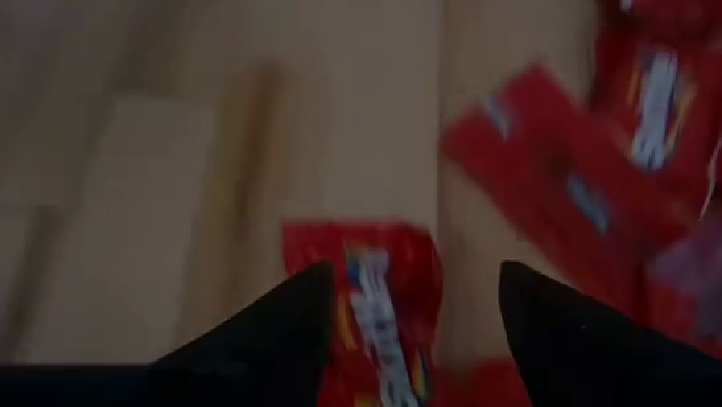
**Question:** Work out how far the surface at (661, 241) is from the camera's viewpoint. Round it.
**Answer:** Roughly 17cm.

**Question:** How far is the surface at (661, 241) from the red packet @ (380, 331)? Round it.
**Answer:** Roughly 13cm.

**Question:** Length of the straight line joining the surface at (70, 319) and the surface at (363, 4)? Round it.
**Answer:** Roughly 18cm.

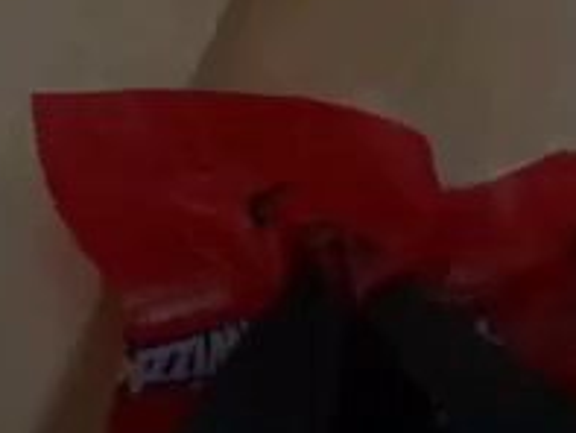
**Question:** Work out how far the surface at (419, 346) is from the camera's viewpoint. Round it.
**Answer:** Roughly 8cm.

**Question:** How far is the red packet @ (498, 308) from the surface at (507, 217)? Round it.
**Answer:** Roughly 1cm.

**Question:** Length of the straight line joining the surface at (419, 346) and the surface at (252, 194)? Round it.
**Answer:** Roughly 3cm.

